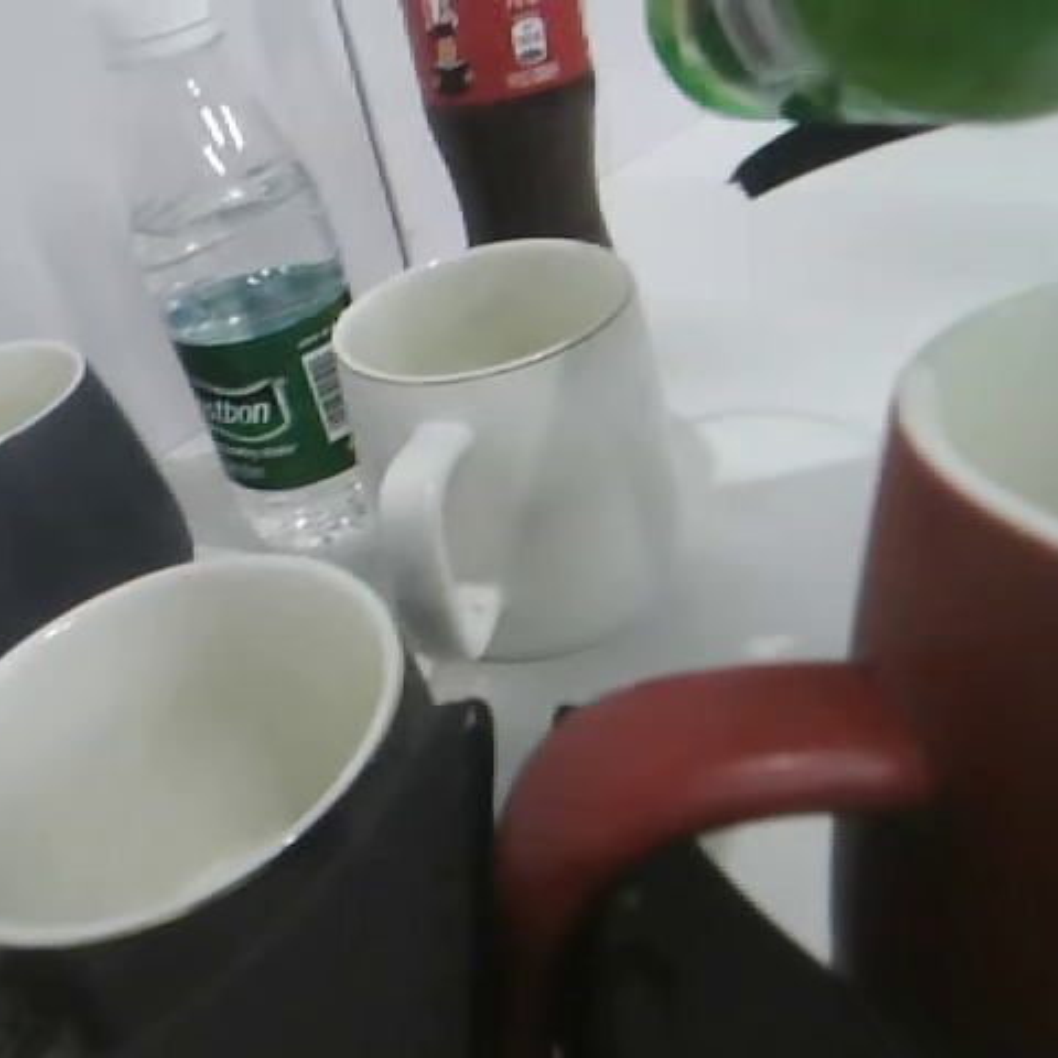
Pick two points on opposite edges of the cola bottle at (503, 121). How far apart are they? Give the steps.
True size ≈ 5.5 cm
Edges: (431, 128), (593, 114)
Apparent size = √((593 - 431)² + (128 - 114)²) = 163 px
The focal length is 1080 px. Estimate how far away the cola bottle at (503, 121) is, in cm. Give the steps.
Depth = focal length · true size / apparent size = 1080 · 5.5 / 163 = 36.4 cm
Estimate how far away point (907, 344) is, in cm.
38.2
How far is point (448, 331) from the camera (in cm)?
31.3
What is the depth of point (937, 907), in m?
0.075
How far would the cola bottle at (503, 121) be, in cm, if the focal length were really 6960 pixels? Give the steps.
Depth = focal length · true size / apparent size = 6960 · 5.5 / 163 = 234.8 cm
